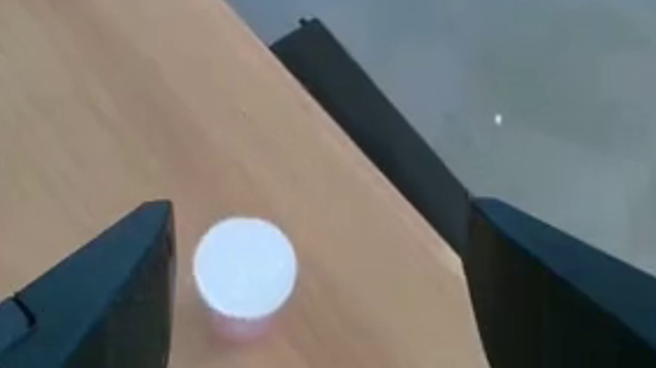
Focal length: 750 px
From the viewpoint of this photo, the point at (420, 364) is 25.4 cm away.
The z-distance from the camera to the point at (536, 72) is 143.8 cm.
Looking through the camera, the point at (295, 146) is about 27.2 cm away.
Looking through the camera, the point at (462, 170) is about 135.2 cm away.
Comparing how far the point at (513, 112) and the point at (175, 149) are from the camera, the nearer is the point at (175, 149).
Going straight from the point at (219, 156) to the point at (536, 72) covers 126.3 cm.
